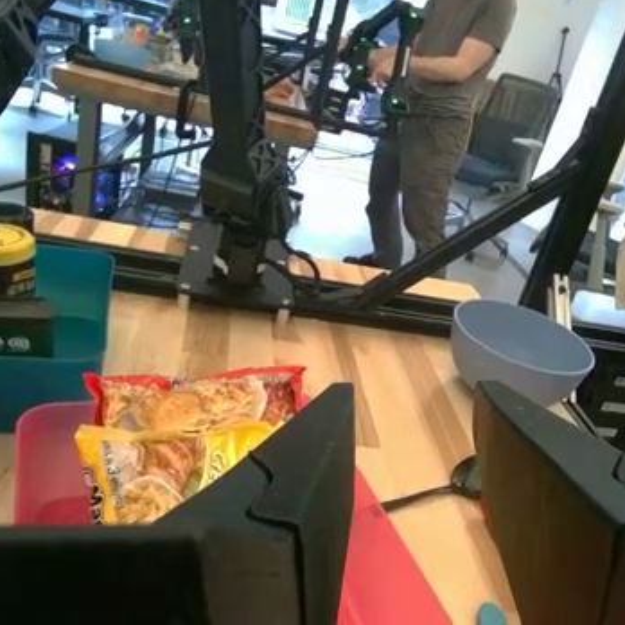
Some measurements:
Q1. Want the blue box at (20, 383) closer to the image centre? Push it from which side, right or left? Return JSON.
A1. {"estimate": "left"}

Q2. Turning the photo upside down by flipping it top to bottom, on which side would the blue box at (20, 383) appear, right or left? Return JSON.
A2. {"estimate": "left"}

